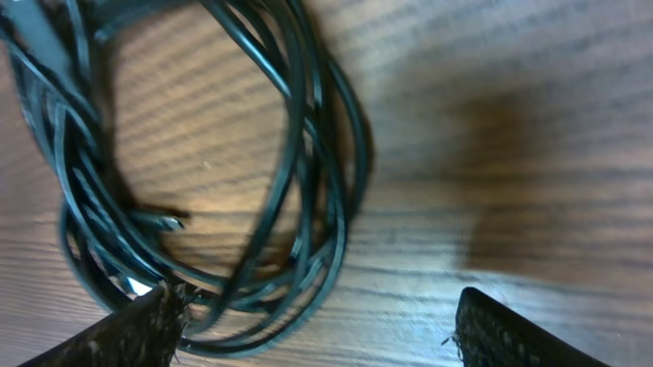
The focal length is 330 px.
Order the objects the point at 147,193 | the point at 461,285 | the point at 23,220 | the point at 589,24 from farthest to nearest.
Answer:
the point at 23,220
the point at 147,193
the point at 461,285
the point at 589,24

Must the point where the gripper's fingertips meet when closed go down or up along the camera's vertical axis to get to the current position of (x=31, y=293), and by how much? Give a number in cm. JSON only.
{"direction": "down", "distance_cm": 3.9}

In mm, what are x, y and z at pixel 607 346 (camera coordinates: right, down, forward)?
(88, 51, 102)

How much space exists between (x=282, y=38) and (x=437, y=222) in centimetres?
8.3

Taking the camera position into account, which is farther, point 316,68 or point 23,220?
point 23,220

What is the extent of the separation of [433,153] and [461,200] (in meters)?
0.02

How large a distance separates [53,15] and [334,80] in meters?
0.12

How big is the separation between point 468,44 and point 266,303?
0.401ft

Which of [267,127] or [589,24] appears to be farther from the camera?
[267,127]

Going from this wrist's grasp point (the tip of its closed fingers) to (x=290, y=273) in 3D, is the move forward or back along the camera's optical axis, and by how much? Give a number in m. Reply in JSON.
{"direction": "forward", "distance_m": 0.037}

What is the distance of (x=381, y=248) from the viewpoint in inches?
4.76

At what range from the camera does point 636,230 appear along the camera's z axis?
0.302 ft

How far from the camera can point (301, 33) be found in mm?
108

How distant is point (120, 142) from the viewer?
15.4 centimetres

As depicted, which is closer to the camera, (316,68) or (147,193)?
(316,68)

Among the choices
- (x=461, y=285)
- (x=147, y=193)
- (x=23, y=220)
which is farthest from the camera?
(x=23, y=220)

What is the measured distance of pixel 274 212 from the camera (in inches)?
5.03

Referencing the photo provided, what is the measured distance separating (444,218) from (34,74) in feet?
0.56

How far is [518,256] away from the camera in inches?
4.12

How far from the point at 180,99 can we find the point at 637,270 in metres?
0.17

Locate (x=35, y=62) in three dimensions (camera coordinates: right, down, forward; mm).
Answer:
(-115, -48, 131)

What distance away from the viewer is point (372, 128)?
111mm

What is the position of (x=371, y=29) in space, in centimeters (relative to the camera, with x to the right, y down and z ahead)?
(1.5, -4.8, 10.4)

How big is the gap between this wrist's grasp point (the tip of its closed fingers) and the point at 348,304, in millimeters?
41

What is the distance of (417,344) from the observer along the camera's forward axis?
0.12m

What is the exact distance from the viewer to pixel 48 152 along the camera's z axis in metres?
0.15

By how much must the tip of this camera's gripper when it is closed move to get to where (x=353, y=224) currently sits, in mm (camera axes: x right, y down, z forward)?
(11, -19, 28)
